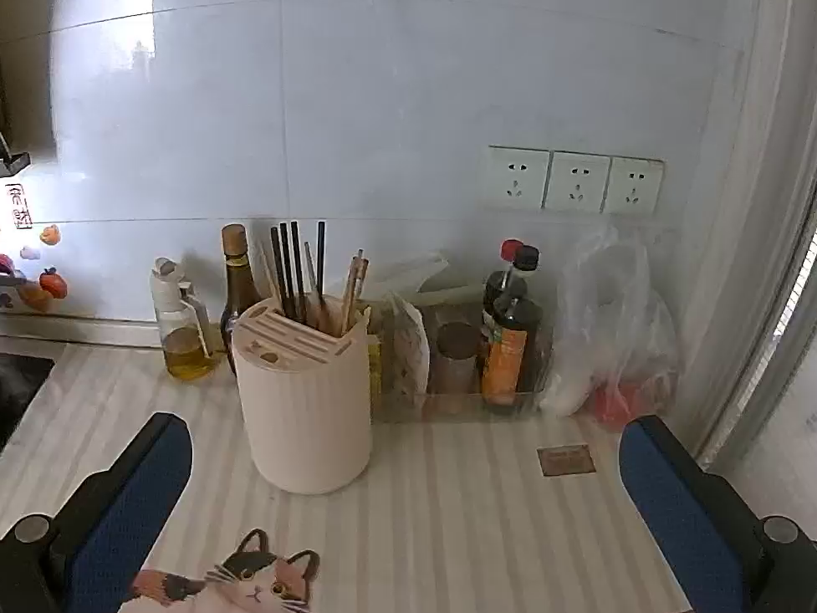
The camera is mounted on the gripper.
What would you say the width of the cream utensil holder seen at (303, 383) is?
Options: 3.9 centimetres | 25.9 centimetres | 7.4 centimetres | 13.8 centimetres

13.8 centimetres

